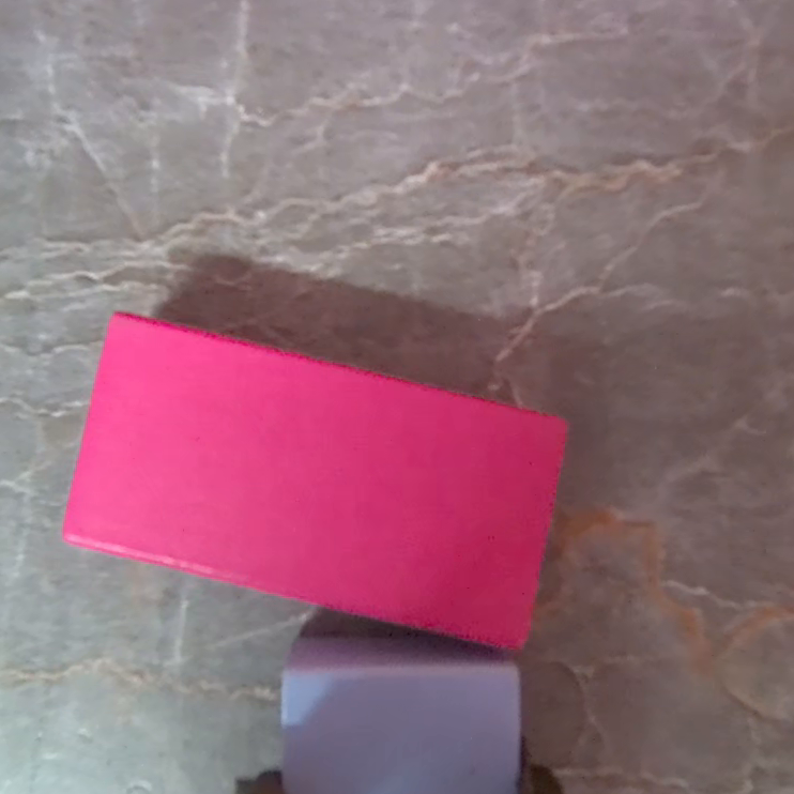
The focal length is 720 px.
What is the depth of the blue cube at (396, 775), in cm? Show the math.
Real size ≈ 3.0 cm
Edges: (281, 773), (518, 778)
Size in pixels = √((518 - 281)² + (778 - 773)²) = 237 px
Depth = focal length · real size / size in pixels = 720 · 3.0 / 237 = 9.1 cm
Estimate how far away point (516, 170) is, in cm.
10.9
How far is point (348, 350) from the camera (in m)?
0.107
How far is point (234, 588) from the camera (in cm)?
10.5
